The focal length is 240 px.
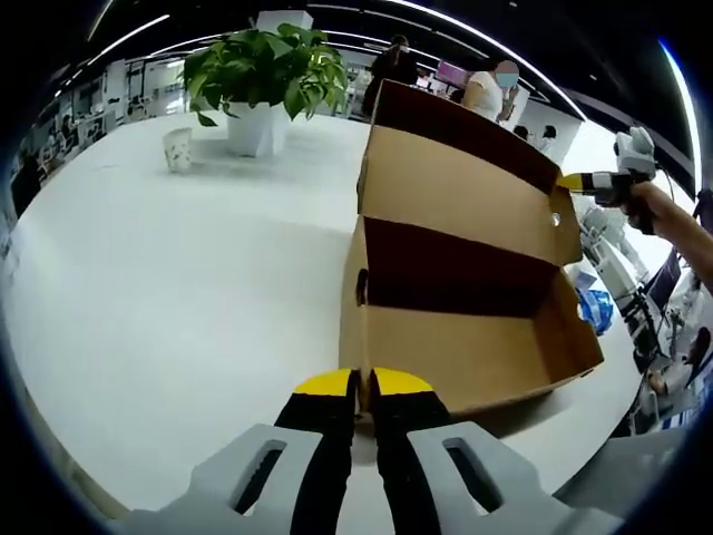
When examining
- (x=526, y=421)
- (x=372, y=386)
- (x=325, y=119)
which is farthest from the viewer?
(x=325, y=119)

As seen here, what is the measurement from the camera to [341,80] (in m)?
0.41

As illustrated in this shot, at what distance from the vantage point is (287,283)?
24.3 centimetres

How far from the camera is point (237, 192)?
13.19 inches

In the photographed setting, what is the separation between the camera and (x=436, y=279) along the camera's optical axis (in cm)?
24.4

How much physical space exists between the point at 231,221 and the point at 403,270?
0.24 m

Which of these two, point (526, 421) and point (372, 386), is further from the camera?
point (526, 421)

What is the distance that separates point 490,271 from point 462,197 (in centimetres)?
8.9

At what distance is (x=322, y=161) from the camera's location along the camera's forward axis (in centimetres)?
48.4

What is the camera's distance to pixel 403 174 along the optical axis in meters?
0.23

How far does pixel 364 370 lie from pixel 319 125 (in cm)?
84.2

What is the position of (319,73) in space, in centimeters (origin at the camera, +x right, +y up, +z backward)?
(-9.9, 41.3, -37.2)

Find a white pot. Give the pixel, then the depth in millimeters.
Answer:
[256,130], 388 millimeters

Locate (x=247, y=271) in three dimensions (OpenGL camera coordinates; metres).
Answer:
(-0.130, -0.006, -0.238)

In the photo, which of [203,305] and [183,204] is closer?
[203,305]

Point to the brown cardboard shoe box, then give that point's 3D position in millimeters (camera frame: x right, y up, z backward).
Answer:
(468, 334), at (114, -76, -237)

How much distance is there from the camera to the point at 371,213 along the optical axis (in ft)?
0.68

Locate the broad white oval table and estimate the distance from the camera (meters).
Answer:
(167,279), 0.198 meters

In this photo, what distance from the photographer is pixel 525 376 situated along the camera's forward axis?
211 mm

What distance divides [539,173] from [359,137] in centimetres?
58.8
